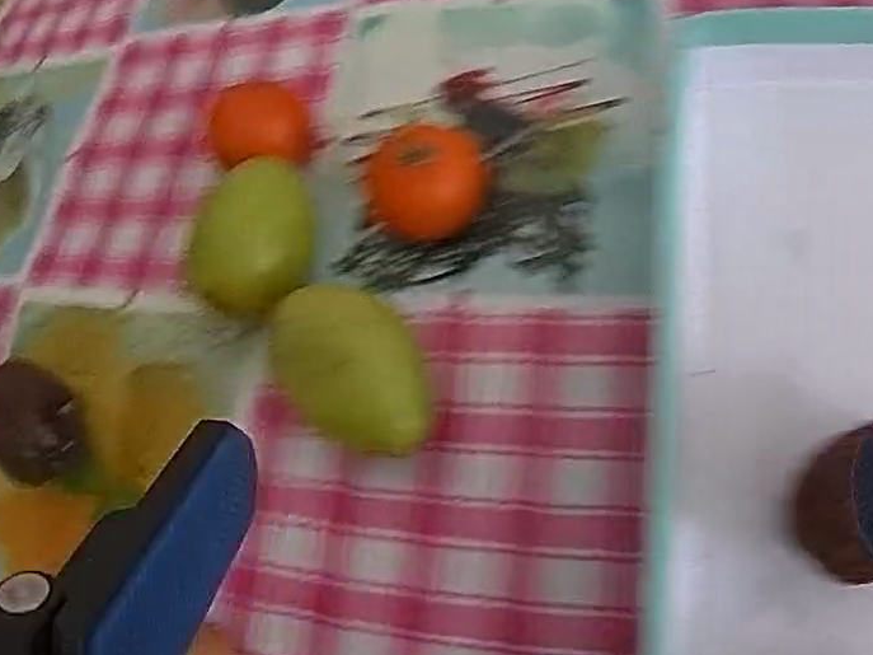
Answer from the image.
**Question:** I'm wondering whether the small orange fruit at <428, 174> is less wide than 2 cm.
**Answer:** no

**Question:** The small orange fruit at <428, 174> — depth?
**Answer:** 22.0 cm or so.

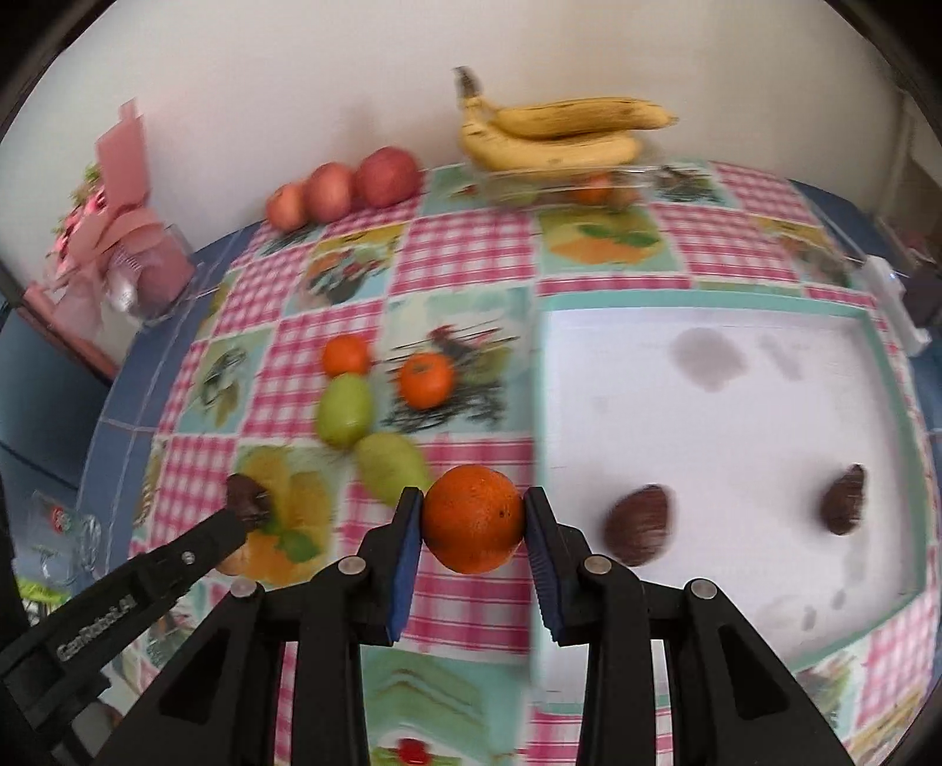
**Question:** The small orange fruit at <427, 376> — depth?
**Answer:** 21.5 cm or so.

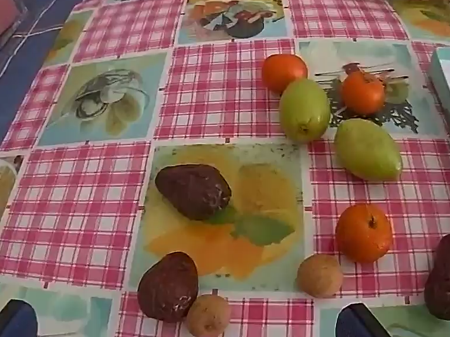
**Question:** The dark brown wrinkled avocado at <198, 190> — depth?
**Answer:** 22.5 cm or so.

